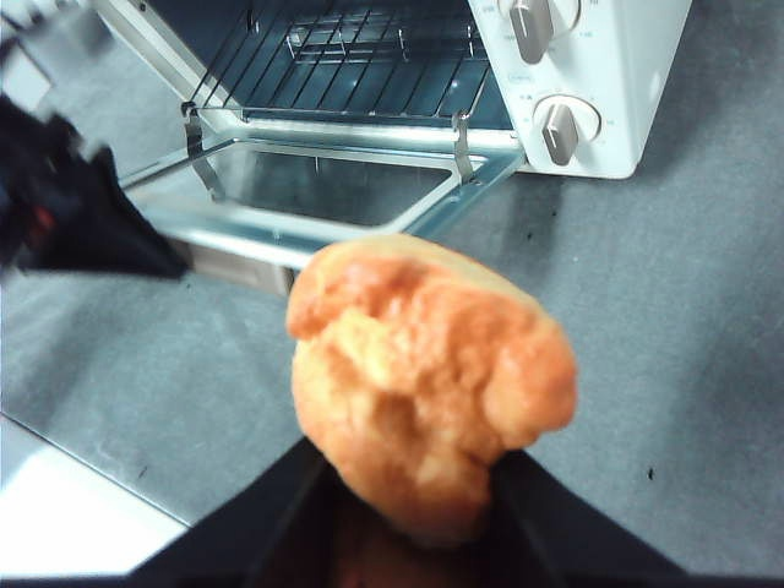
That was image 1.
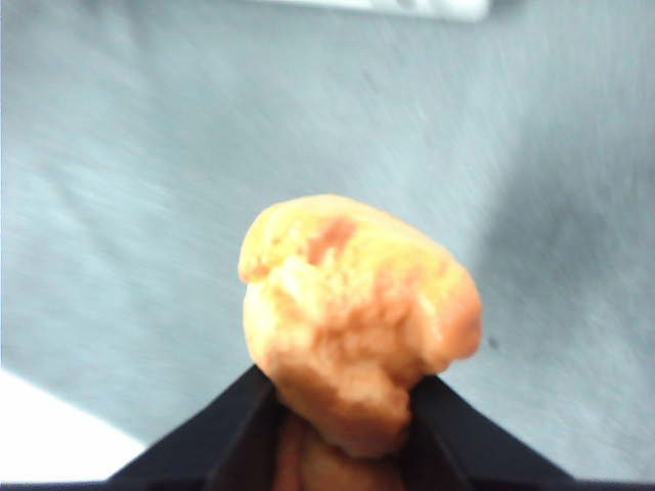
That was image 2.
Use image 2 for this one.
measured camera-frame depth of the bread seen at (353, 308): 9 cm
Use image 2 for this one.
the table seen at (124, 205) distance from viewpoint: 33 cm
